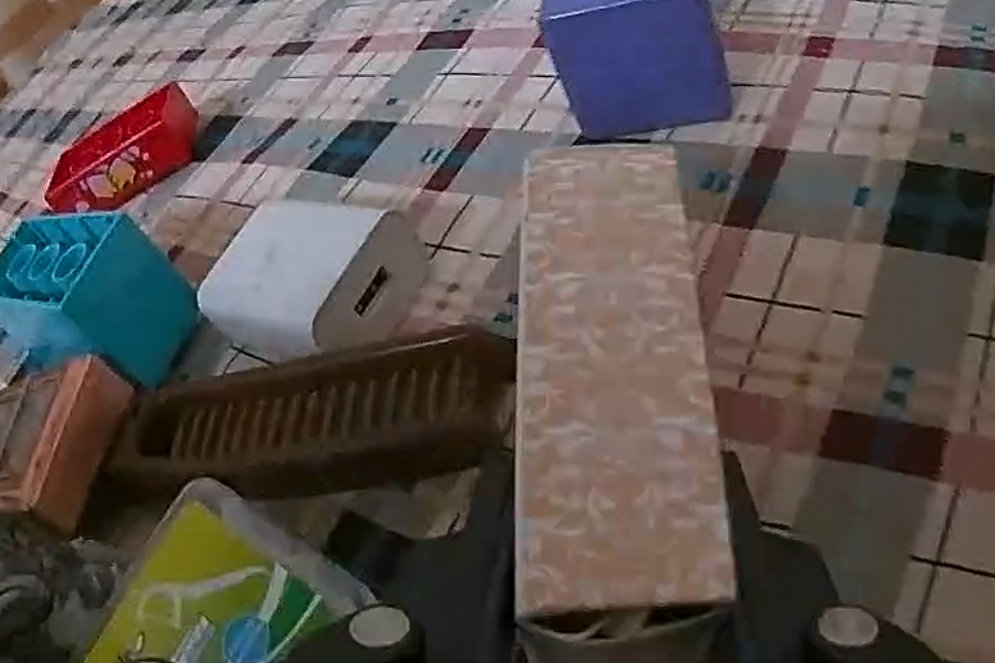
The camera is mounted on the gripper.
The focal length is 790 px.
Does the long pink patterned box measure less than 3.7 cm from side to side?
yes

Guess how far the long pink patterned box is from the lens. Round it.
9 cm

